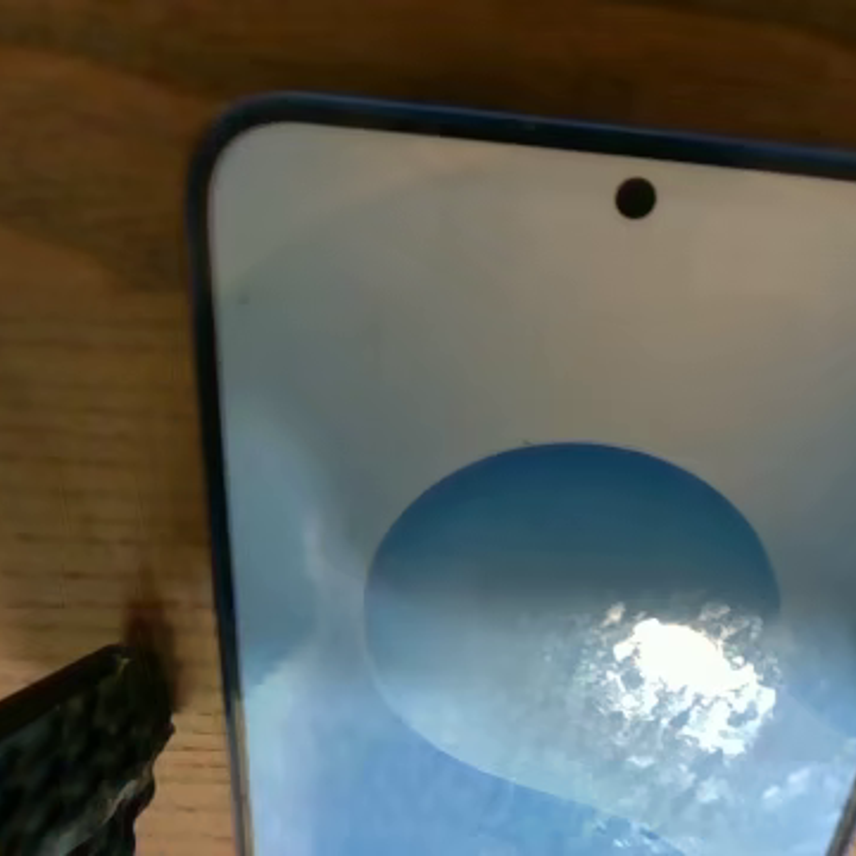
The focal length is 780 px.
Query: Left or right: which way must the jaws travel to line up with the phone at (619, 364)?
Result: right
